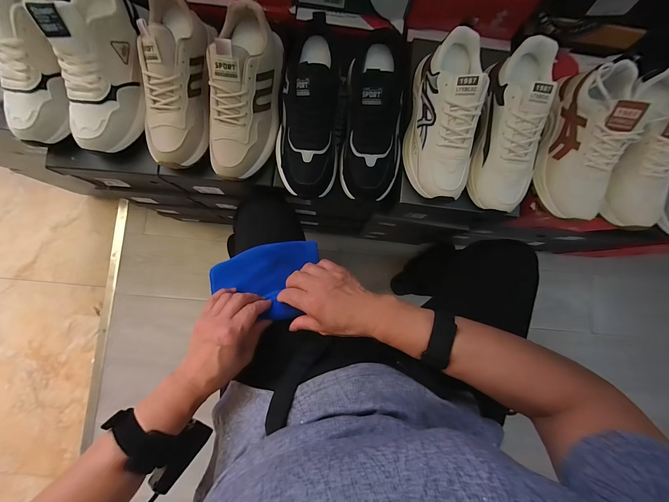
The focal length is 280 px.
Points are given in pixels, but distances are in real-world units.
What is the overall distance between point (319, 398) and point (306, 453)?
12.1cm

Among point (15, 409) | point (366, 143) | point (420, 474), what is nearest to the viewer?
point (420, 474)

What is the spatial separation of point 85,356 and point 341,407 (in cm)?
103.3

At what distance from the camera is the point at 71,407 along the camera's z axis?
0.898 metres

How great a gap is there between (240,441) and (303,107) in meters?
0.448

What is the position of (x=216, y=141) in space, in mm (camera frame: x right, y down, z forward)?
(-190, -176, 451)

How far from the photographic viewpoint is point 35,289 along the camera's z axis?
920 millimetres

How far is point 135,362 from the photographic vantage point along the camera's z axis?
914 mm

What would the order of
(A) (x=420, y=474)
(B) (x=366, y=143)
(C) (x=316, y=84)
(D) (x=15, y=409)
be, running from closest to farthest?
(A) (x=420, y=474) → (C) (x=316, y=84) → (B) (x=366, y=143) → (D) (x=15, y=409)

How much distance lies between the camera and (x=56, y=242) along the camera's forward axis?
0.936 meters

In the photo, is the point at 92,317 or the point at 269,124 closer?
the point at 269,124

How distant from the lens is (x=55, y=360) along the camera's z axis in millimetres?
906

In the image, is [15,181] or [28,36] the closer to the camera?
[28,36]

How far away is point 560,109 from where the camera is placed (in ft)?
1.592

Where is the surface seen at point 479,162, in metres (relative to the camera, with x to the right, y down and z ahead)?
(0.242, -0.148, 0.469)

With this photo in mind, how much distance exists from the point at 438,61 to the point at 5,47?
0.640 meters

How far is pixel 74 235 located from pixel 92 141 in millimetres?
698

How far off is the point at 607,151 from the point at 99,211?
1320 millimetres

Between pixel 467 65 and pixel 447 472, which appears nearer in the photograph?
pixel 447 472

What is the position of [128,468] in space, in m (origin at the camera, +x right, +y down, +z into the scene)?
(-0.196, 0.208, 0.268)

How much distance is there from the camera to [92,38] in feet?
1.341

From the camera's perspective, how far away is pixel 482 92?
0.400m

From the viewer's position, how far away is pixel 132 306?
35.91 inches
